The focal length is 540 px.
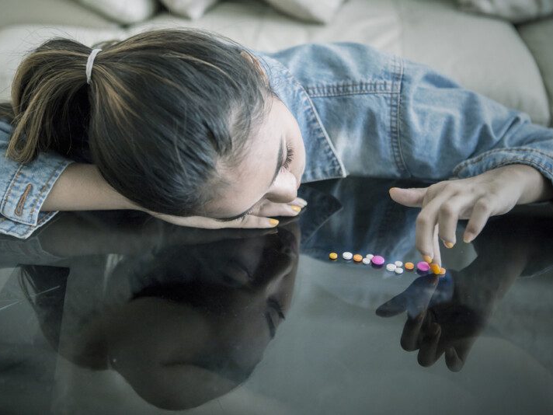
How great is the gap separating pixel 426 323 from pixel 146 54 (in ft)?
1.34

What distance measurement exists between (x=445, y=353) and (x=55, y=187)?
1.73 ft

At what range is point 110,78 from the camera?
56cm

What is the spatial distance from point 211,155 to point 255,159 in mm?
54

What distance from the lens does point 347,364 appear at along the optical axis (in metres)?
0.53

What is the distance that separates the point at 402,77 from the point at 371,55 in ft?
0.22

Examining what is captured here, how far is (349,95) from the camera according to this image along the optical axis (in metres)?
0.84

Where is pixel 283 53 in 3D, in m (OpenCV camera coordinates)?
(0.01, -0.27, 0.94)

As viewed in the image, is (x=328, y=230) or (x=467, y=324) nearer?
(x=467, y=324)

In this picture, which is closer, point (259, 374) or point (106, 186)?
point (259, 374)

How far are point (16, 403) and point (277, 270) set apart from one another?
1.00ft

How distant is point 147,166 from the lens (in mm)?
542

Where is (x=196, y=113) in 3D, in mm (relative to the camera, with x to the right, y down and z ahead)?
(-79, -94, 537)

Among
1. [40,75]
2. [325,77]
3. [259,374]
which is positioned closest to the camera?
[259,374]

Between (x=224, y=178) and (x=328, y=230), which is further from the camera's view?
(x=328, y=230)

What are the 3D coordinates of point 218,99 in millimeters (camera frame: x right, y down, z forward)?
(-59, -110, 555)

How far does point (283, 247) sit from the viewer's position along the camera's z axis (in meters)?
0.69

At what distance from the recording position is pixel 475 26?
1.14m

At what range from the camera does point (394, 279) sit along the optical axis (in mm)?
643

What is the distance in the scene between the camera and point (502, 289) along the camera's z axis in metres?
0.63

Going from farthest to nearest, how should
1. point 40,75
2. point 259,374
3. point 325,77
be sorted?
point 325,77 > point 40,75 > point 259,374

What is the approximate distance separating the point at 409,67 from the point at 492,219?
27cm

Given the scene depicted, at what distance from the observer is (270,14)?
1.20 meters
